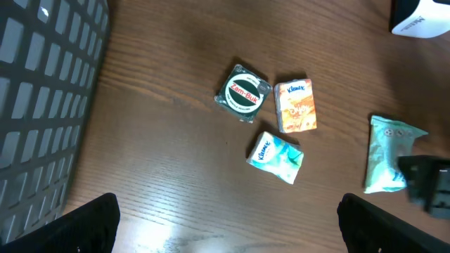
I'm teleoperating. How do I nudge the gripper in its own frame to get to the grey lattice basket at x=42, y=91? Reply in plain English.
It's 15 cm left, 2 cm up and 10 cm forward.
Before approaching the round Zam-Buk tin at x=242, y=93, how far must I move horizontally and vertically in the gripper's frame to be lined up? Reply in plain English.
To center the round Zam-Buk tin at x=242, y=93 on the tool axis, the gripper moves 2 cm right and 3 cm down.
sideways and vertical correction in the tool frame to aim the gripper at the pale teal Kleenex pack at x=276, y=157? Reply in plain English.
The in-plane displacement from the gripper axis to the pale teal Kleenex pack at x=276, y=157 amounts to 7 cm right and 11 cm down.
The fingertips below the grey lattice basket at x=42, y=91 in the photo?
Yes.
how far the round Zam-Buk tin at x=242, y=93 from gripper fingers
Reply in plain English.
24 cm in a straight line.
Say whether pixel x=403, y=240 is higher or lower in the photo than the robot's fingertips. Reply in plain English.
Pixel x=403, y=240 is lower in the photo.
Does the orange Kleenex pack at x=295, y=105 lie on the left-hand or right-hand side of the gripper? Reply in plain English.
Right, no doubt.
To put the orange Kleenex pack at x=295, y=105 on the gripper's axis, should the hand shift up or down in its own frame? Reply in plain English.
In the gripper frame, the vertical direction toward the orange Kleenex pack at x=295, y=105 is down.
